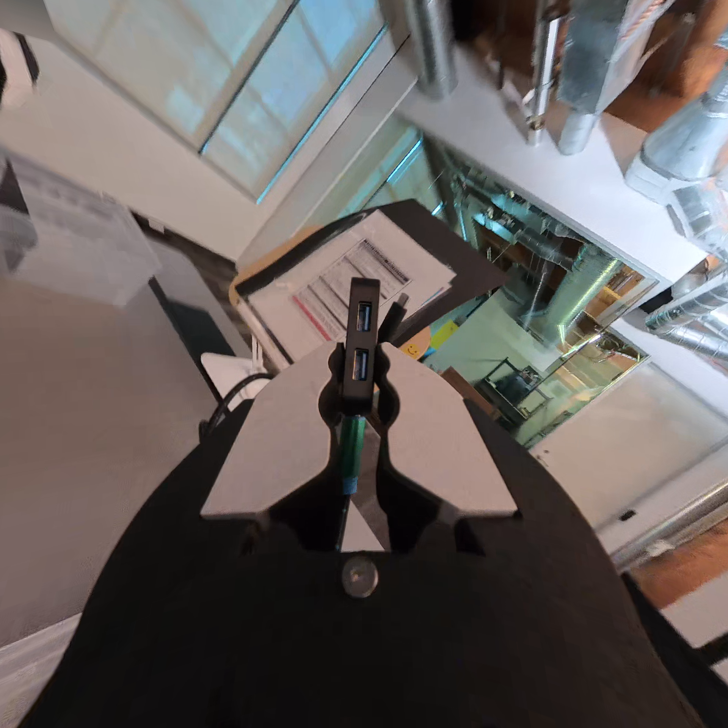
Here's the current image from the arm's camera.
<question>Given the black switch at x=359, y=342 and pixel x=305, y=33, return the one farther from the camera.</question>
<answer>Pixel x=305, y=33</answer>
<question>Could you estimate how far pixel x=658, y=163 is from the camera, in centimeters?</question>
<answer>195.1 centimeters</answer>
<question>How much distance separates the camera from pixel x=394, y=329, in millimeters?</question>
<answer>158 millimeters</answer>
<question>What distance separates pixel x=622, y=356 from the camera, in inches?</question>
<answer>144.8 inches</answer>
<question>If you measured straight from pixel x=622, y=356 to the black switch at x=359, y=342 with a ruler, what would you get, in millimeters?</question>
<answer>4720 millimeters</answer>
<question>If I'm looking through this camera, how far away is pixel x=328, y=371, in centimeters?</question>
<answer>10.7 centimeters</answer>
